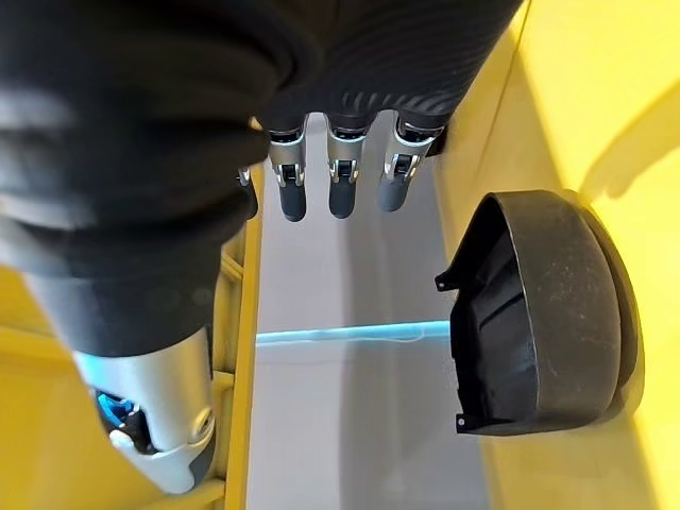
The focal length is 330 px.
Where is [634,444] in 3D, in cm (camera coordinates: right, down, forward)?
(14.1, 7.9, 15.0)

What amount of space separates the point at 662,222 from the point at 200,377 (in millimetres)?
177

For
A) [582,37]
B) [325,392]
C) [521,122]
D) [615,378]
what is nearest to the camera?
[615,378]

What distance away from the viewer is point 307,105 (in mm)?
96

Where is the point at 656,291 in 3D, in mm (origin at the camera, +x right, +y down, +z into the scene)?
(136, 8, 136)

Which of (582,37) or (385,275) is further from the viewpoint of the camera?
(385,275)

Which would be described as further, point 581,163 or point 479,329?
point 479,329

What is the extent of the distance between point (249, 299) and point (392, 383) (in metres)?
0.427

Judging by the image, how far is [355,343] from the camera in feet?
2.806

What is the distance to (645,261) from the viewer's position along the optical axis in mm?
141

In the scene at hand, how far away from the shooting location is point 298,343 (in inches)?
35.18

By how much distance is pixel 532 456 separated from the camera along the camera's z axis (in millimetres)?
261

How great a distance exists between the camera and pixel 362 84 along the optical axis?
8.3cm

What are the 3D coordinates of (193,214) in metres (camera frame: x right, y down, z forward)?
(-0.023, -0.010, 0.060)

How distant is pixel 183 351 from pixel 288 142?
11.5 cm

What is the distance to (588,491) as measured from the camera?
7.42 inches

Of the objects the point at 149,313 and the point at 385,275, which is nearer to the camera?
the point at 149,313

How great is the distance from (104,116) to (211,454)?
0.102m

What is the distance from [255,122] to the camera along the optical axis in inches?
5.10

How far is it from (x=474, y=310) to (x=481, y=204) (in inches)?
6.31

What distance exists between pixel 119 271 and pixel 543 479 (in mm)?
309

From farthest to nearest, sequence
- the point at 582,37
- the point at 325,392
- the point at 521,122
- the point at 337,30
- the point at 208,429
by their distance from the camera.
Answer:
the point at 325,392 > the point at 521,122 > the point at 582,37 > the point at 208,429 > the point at 337,30

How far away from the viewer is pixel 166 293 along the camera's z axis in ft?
0.217
